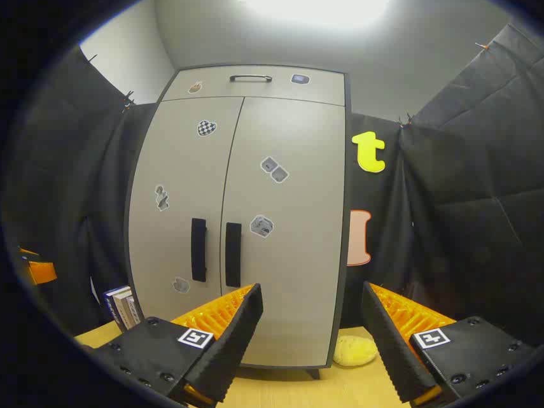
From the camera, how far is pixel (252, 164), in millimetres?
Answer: Approximately 378mm.
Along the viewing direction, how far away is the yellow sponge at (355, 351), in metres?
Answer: About 0.635m from the camera.
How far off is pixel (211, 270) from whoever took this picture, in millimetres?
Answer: The depth is 352mm.
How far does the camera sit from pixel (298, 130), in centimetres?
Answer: 38.5cm from the camera.
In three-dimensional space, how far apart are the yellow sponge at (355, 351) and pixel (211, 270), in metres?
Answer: Straight line: 0.833m.
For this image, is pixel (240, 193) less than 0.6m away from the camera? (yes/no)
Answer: yes
